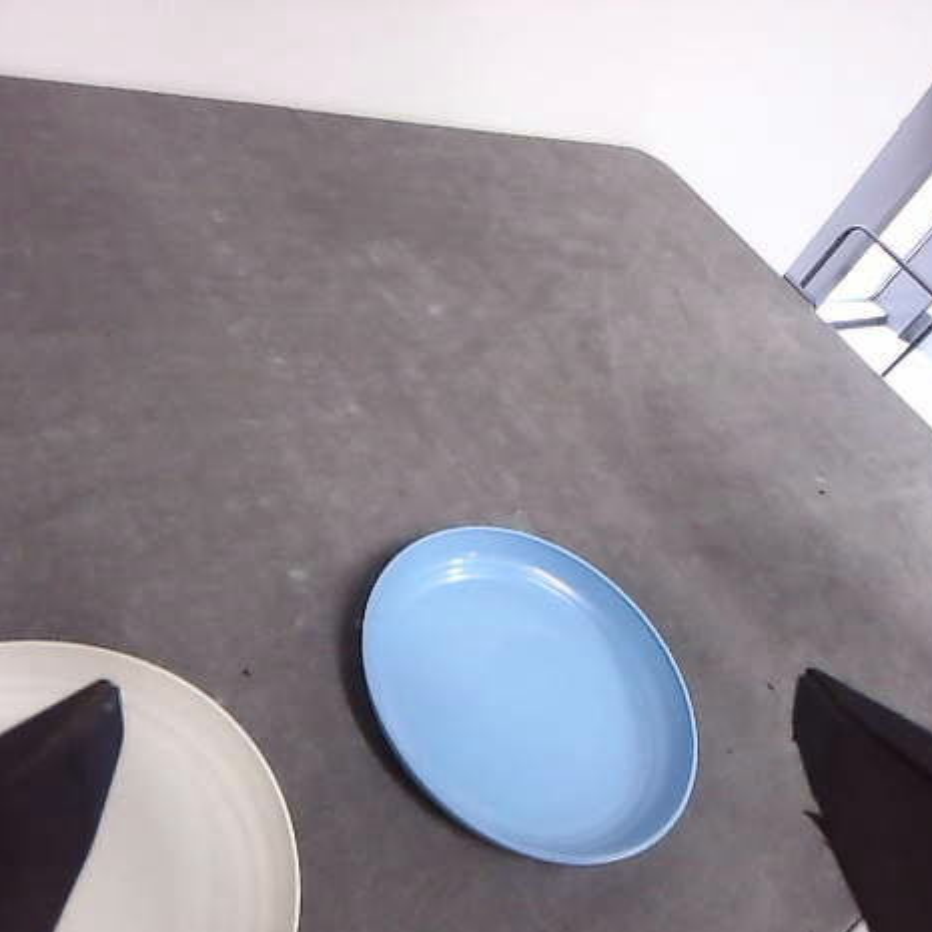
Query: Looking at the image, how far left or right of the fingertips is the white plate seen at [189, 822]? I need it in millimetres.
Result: 116 mm left
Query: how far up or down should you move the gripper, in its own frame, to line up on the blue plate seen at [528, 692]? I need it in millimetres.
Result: 211 mm down
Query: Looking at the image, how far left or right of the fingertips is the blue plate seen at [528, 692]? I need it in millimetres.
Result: 35 mm right
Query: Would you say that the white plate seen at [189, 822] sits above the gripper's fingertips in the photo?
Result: no
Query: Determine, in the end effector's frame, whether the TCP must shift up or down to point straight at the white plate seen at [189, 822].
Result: down
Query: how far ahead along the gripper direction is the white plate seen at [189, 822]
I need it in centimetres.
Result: 20.5 cm
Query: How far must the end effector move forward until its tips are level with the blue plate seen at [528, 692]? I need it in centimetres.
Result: 32.1 cm
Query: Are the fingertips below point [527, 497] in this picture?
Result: yes
